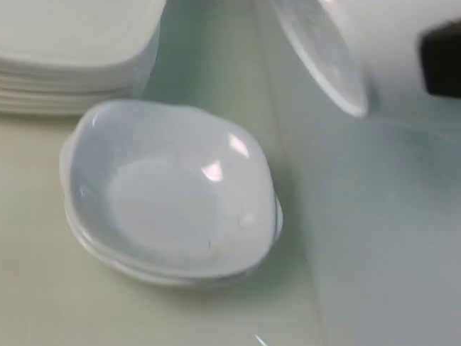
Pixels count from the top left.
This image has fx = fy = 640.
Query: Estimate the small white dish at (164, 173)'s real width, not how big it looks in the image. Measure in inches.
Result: I'd estimate 4.9 inches.
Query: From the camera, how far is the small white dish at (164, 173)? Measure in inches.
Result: The small white dish at (164, 173) sits about 15.7 inches away.
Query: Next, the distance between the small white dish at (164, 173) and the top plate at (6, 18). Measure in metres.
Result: It comes to 0.126 metres.
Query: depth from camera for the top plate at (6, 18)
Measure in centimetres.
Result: Looks like 36.8 centimetres.
